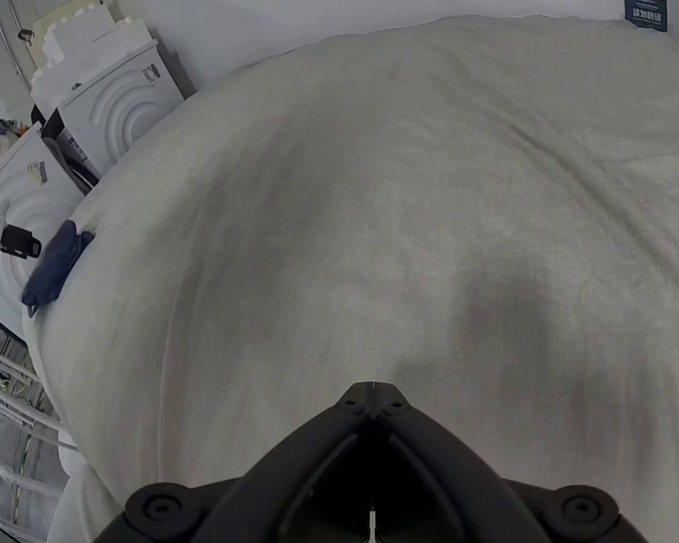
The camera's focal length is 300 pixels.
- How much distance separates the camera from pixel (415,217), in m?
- The camera is separated from pixel (415,217) by 0.192 metres.
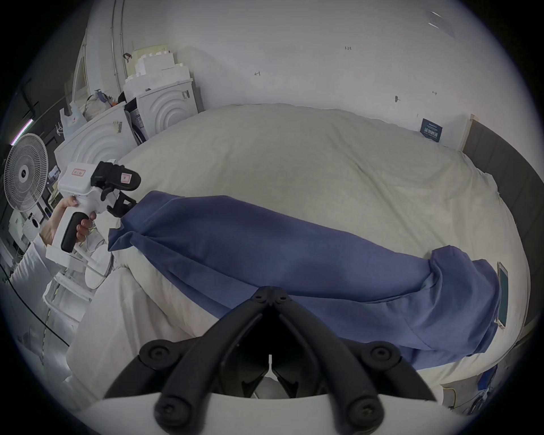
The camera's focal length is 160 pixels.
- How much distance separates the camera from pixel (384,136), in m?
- The camera is separated from pixel (384,136) by 0.473 metres.
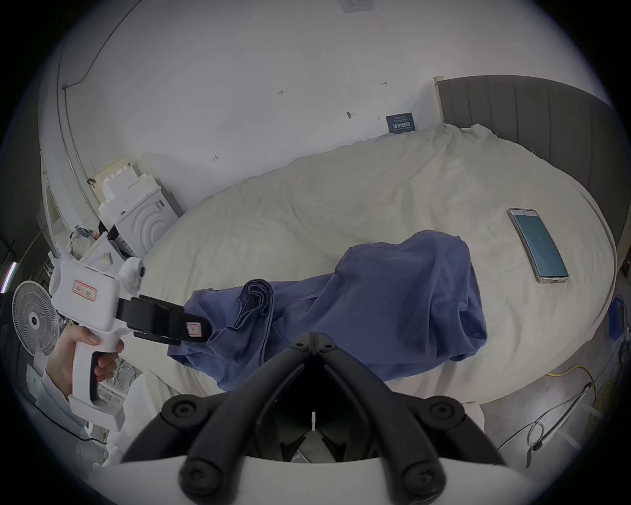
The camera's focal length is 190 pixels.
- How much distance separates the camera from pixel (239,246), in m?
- The camera is separated from pixel (239,246) by 0.441 metres.
